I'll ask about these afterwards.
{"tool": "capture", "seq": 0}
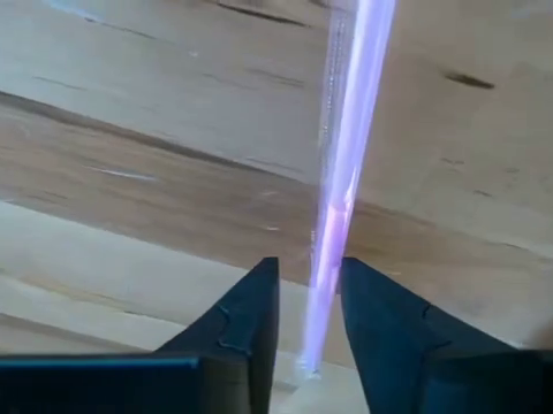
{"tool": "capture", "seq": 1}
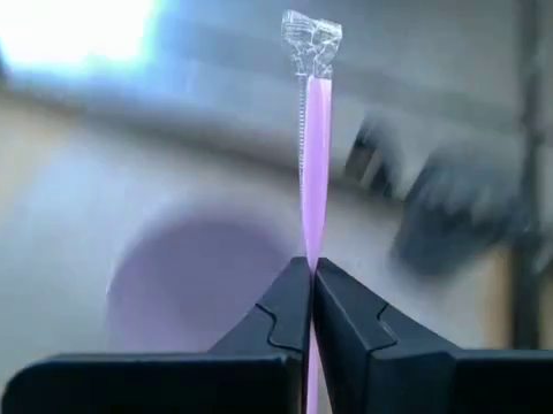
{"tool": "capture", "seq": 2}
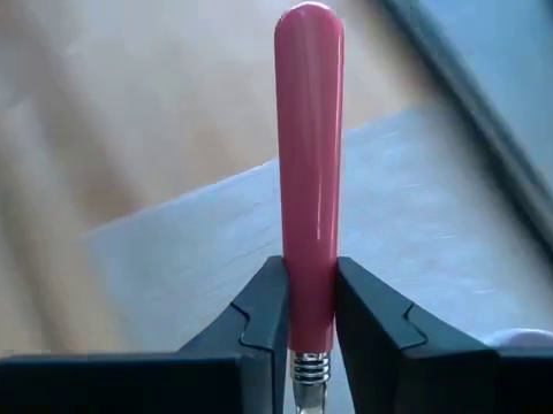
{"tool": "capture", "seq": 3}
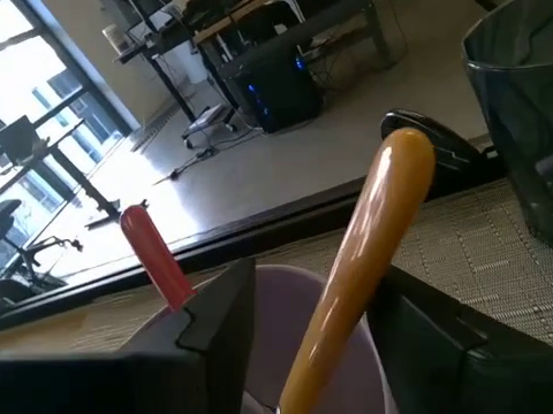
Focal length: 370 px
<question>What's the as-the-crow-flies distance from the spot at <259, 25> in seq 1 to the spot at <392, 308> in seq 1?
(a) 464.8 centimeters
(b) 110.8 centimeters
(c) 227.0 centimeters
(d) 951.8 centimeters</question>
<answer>c</answer>
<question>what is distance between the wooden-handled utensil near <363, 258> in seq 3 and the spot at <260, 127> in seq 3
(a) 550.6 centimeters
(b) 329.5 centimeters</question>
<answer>b</answer>
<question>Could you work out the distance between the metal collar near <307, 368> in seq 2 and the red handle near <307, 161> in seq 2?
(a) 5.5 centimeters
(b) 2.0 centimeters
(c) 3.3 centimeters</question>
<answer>a</answer>
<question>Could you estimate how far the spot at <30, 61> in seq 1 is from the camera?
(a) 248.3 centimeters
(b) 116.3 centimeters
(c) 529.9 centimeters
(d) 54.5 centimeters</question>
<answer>d</answer>
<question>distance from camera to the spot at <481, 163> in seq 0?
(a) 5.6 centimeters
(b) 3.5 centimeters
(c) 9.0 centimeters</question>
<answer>c</answer>
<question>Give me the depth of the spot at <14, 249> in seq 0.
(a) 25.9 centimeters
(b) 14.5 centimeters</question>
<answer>b</answer>
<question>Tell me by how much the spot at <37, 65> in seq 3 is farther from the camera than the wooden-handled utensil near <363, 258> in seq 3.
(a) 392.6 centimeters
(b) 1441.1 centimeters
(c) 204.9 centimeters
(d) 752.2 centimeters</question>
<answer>a</answer>
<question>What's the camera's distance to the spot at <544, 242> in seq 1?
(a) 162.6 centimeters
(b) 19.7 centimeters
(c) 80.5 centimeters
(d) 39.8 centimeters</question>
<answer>d</answer>
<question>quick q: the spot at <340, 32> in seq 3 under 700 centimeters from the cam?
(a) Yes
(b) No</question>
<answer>a</answer>
